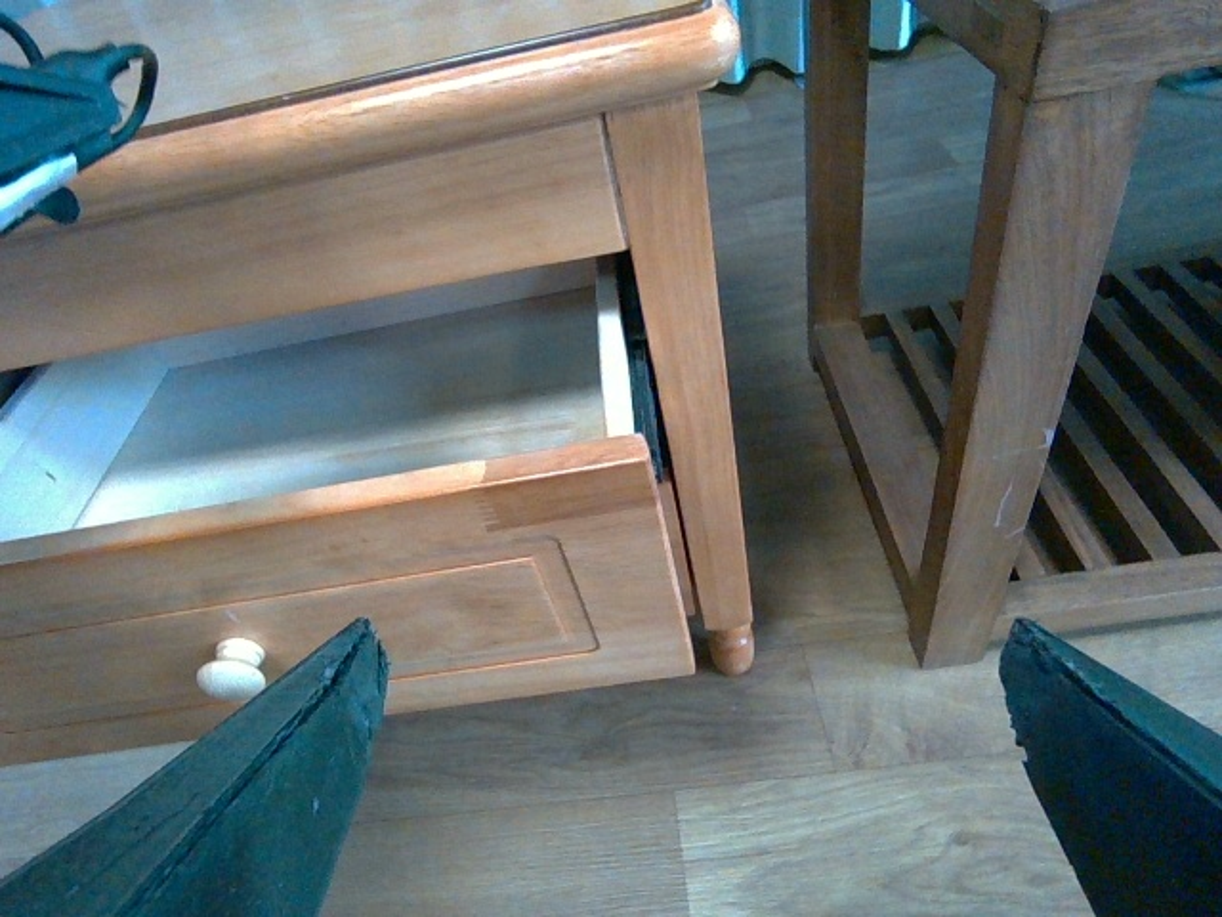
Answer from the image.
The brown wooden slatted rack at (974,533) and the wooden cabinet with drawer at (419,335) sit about 15.3 inches from each other.
